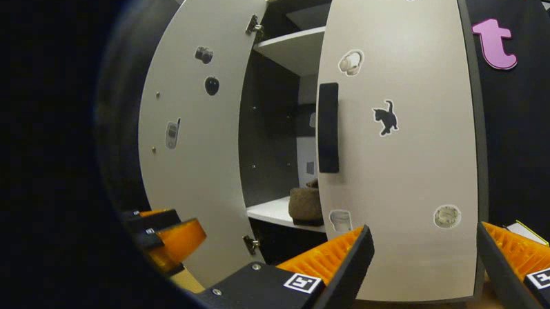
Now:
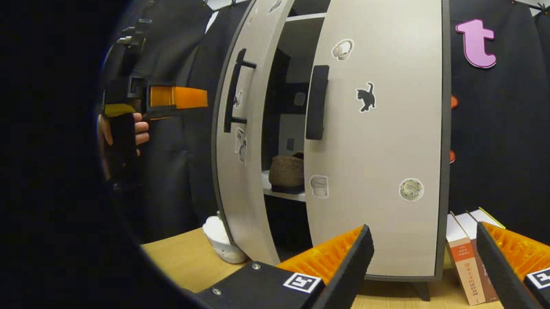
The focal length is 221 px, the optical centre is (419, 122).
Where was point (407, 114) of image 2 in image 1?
[435, 133]
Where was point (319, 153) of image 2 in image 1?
[337, 186]
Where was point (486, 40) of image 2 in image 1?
[504, 39]
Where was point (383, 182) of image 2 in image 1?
[414, 211]
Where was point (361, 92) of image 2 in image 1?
[379, 112]
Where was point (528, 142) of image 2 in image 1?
out of view
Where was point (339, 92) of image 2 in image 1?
[354, 112]
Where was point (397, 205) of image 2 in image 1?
[431, 234]
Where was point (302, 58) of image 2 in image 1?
[310, 76]
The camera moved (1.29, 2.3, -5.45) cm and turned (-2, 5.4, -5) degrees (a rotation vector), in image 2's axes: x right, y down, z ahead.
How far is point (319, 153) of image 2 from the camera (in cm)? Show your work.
In image 1: (337, 186)
Lens distortion: too large to triangulate
Estimated depth ≈ 37.5 cm
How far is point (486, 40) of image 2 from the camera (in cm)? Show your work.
In image 1: (504, 39)
Lens distortion: too large to triangulate
Estimated depth ≈ 92.5 cm
